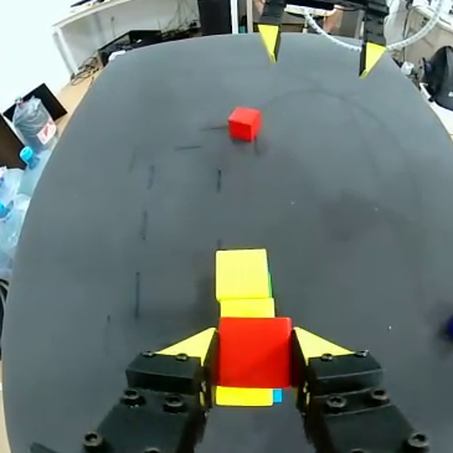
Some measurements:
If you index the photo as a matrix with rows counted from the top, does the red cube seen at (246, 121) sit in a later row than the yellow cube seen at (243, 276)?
no

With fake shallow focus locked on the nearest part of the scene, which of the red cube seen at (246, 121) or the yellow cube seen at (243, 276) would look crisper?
the yellow cube

